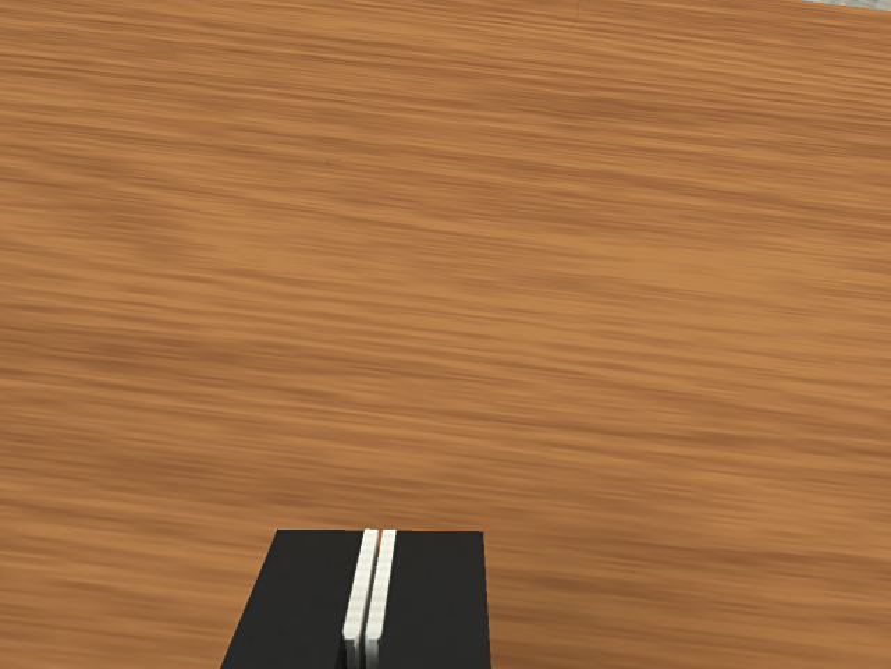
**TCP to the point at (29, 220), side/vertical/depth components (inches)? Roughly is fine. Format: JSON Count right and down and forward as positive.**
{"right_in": -3, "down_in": -2, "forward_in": 3}

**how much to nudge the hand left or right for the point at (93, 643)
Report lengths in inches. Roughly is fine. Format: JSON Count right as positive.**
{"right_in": -2}

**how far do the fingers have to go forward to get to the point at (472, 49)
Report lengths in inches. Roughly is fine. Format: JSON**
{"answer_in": 5}

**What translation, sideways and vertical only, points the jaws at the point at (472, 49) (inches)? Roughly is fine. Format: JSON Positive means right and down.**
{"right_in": 1, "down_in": -3}

